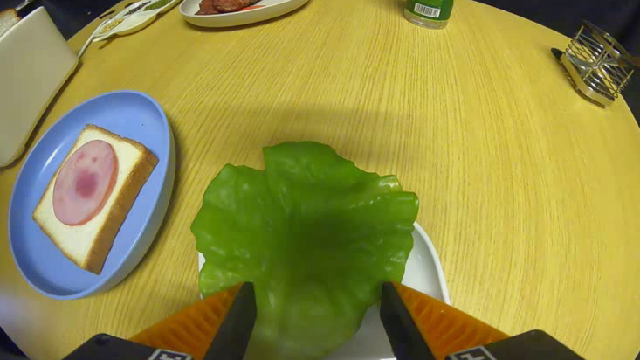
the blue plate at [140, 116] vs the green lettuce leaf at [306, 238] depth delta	2.5 inches
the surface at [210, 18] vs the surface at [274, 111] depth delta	1.8 inches
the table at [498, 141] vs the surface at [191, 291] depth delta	2.2 inches
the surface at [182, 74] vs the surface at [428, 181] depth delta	2.6 inches
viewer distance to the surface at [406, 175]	7.9 inches
